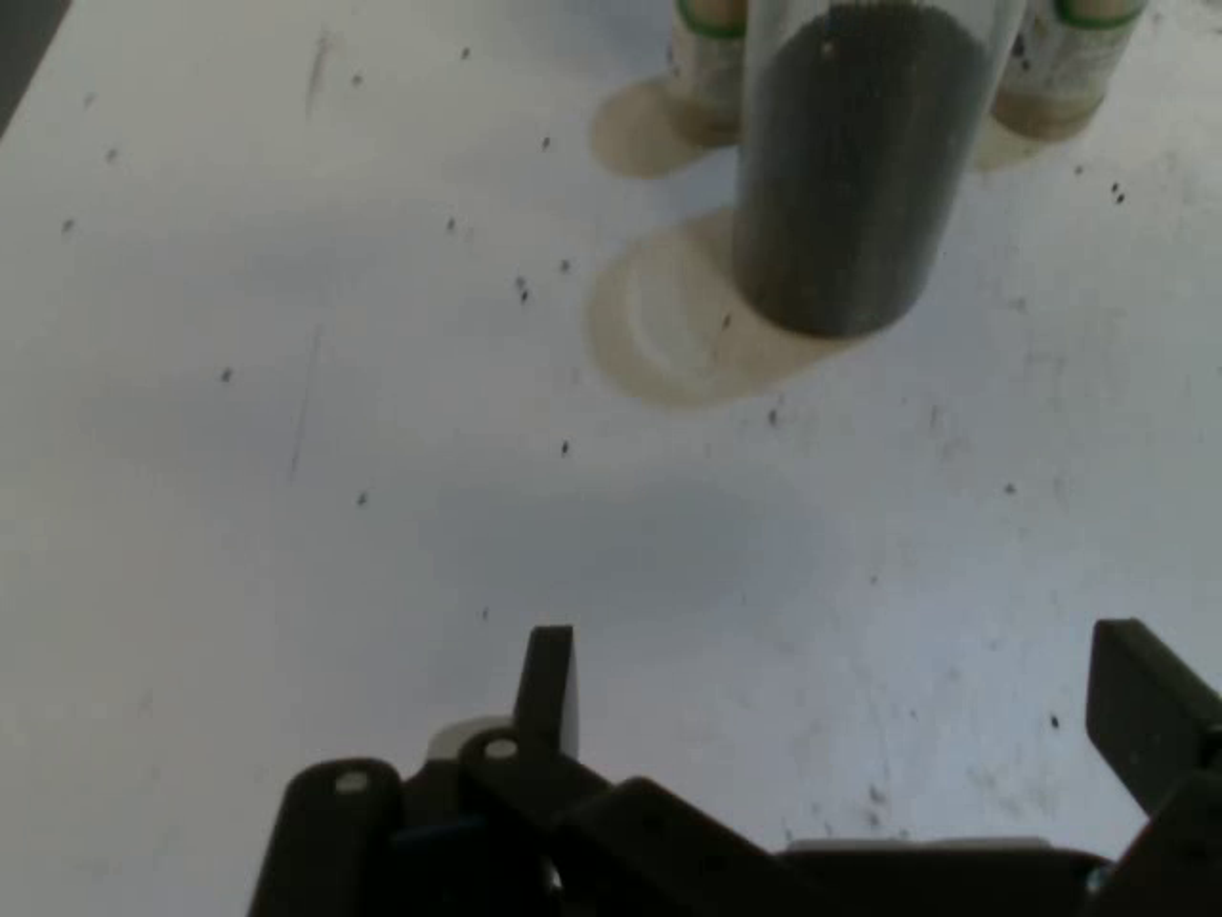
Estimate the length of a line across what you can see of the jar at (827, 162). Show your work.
Real span ≈ 6.1 cm
Endpoints: (739, 157), (964, 171)
Apparent span = √((964 - 739)² + (171 - 157)²) = 225 px
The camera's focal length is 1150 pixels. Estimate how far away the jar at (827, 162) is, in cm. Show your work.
Distance from the camera = focal length · real span / apparent span = 1150 · 6.1 / 225 = 31.2 cm
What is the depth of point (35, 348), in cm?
40.0
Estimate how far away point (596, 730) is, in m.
0.335
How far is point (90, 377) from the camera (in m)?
0.393
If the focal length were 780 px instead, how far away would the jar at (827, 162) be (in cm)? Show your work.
Distance from the camera = focal length · real span / apparent span = 780 · 6.1 / 225 = 21.1 cm
